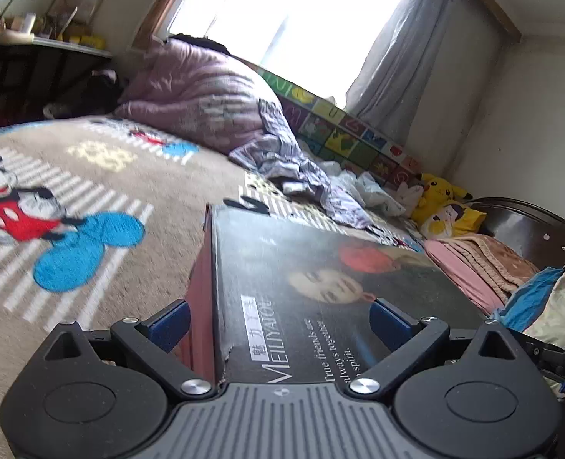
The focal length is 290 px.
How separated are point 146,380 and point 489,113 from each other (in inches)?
93.19

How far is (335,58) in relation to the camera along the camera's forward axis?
1466 mm

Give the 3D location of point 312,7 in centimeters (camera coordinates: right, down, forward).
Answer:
(17.9, -131.1, 132.4)

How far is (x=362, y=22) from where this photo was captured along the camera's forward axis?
4.506ft

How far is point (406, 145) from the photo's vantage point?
173.4cm

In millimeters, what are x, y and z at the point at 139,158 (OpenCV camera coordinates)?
(-319, -159, 574)

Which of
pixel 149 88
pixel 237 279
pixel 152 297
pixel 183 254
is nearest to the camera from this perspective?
pixel 237 279

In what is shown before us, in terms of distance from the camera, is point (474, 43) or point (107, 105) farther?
point (474, 43)

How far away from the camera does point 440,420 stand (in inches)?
1.76

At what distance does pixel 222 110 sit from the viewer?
0.98m

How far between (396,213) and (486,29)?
1.83 metres

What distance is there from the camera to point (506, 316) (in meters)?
0.62

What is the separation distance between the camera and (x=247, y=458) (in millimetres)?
40

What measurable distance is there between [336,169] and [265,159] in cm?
56.8

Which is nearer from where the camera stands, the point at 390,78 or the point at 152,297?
the point at 152,297

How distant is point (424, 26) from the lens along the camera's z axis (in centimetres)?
130.3

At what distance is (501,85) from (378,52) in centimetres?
110.2

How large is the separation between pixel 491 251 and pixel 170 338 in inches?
49.18

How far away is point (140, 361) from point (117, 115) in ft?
3.38

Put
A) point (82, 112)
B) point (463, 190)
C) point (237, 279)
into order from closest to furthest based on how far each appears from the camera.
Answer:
point (237, 279)
point (82, 112)
point (463, 190)

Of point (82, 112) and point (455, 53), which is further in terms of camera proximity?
point (455, 53)

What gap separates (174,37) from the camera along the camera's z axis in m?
1.02

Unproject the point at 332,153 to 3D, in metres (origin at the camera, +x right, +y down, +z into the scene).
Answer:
(0.298, -0.457, 1.676)
